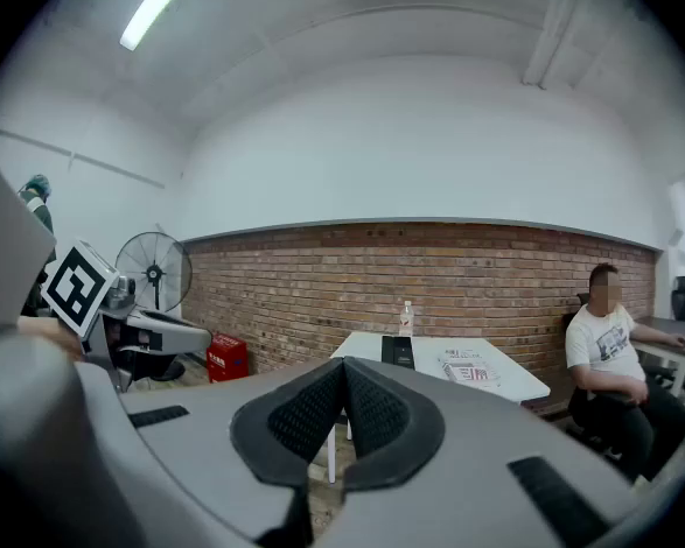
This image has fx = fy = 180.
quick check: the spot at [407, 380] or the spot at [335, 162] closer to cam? spot at [407, 380]
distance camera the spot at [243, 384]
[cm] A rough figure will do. 7
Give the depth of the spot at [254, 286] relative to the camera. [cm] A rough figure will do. 138
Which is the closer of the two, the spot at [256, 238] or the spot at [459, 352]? spot at [459, 352]
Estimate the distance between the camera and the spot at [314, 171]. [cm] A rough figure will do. 107
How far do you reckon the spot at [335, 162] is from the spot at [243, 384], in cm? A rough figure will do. 123
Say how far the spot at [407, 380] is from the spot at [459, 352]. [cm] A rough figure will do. 78
